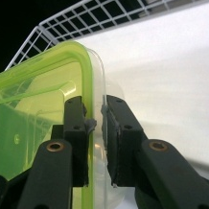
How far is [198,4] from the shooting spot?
207 mm

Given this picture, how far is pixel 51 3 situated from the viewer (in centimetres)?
128.7

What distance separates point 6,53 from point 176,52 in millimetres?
1144

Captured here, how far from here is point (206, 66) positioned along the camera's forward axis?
17.5cm

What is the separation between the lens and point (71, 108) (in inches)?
3.71

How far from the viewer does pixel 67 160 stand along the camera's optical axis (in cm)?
6.4

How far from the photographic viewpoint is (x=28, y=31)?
1.20 m

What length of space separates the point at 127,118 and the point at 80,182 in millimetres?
31

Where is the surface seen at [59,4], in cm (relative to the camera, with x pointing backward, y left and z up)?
(-133.2, 29.4, 66.1)

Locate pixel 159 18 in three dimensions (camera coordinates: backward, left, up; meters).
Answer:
(-0.236, -0.059, 0.094)

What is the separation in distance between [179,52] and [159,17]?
6.1 centimetres

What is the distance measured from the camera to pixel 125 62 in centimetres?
24.4

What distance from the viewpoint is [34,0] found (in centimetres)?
120.4

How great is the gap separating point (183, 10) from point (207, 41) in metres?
0.05

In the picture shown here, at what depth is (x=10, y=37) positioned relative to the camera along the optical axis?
3.702 ft

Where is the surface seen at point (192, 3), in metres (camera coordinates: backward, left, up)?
(-0.214, -0.084, 0.099)

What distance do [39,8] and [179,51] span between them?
126.5 cm

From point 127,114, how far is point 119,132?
0.01m
